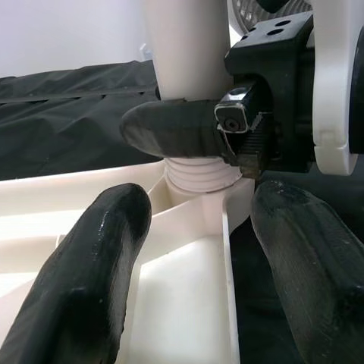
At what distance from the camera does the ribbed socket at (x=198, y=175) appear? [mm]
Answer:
Roughly 158 millimeters.
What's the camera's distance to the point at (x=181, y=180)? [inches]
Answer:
Approximately 6.5 inches.
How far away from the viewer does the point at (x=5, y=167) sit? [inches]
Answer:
About 11.2 inches.
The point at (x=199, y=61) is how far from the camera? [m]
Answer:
Looks like 0.129 meters.
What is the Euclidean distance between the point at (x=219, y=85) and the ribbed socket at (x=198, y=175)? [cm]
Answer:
approx 4.5 centimeters
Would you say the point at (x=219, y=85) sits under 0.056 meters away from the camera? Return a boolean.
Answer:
false
